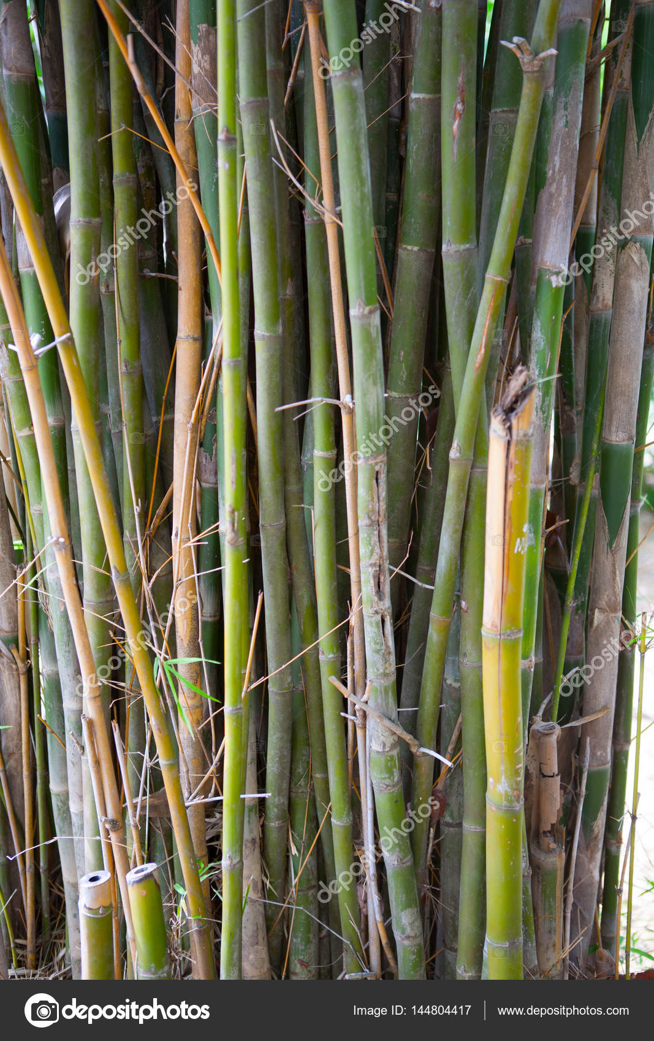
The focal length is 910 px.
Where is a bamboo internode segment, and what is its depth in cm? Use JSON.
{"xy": [507, 672], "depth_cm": 141.8}
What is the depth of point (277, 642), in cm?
182.9
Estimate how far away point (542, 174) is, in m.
1.688
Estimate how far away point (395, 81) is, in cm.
182.5
